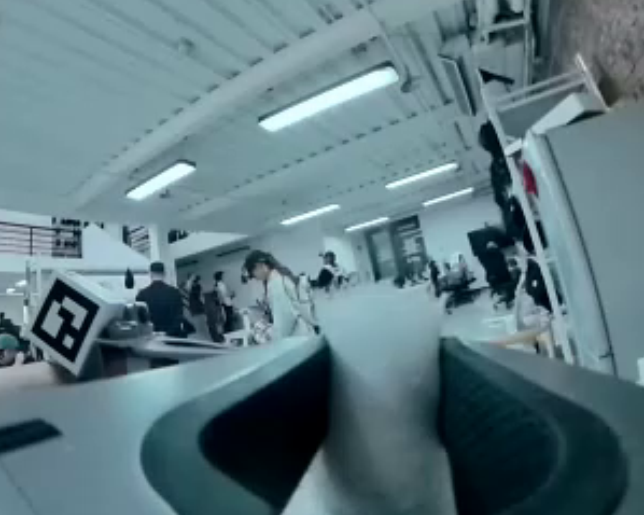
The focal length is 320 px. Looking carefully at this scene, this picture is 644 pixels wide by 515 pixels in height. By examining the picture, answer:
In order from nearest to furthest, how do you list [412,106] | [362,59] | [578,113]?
[578,113], [362,59], [412,106]

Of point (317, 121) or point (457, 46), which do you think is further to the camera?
point (317, 121)

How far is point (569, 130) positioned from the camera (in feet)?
2.86

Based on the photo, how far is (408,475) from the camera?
0.324 ft

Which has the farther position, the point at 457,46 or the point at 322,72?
the point at 322,72

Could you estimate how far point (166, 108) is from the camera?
2797mm

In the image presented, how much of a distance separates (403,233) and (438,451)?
457.7cm

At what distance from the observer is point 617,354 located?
84.6 centimetres

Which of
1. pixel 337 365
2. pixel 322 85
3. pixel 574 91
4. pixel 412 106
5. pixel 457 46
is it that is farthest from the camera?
pixel 412 106

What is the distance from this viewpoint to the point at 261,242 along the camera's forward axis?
4945mm

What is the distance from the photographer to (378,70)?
2.03 meters

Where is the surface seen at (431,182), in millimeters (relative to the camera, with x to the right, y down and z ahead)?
(1508, -1014, 4197)

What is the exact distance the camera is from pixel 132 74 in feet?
7.33

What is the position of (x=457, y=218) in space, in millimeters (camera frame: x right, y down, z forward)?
(1947, -511, 4380)

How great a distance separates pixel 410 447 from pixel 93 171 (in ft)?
15.95

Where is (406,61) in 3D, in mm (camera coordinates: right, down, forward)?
(714, -1748, 2470)

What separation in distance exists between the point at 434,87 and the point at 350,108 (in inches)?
37.90

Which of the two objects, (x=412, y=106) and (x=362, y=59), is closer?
(x=362, y=59)

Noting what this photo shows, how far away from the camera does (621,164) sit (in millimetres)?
791

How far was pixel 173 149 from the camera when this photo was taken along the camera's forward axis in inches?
137.73

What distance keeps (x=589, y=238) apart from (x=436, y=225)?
12.379 feet

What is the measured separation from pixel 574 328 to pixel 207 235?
15.049 feet

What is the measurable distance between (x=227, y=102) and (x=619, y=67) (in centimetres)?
279.5
